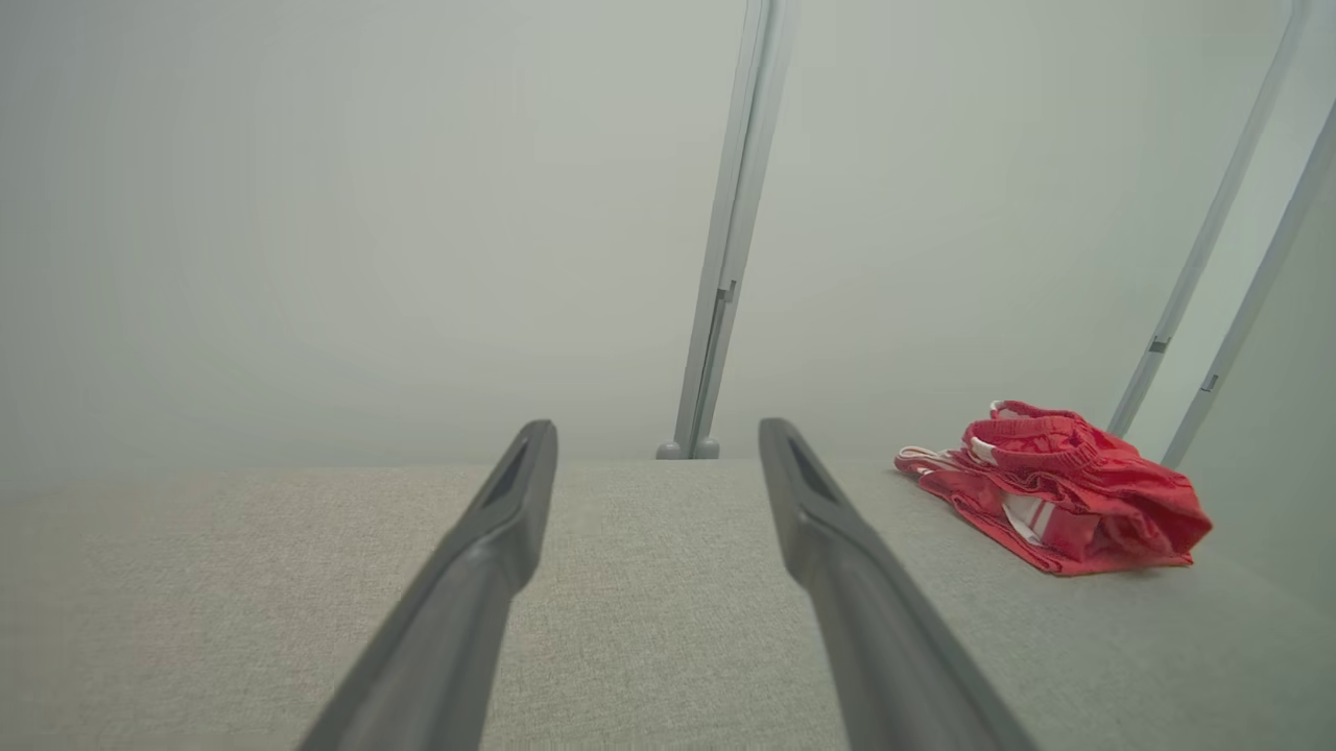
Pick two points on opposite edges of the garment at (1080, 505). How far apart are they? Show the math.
Actual span ~ 23.1 cm
Edge pixels: (962, 437), (1187, 566)
Span in the image = sqrt((1187 - 962)**2 + (566 - 437)**2) = 259 px
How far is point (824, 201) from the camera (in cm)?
75.3
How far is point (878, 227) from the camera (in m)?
0.794
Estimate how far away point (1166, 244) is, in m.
0.975
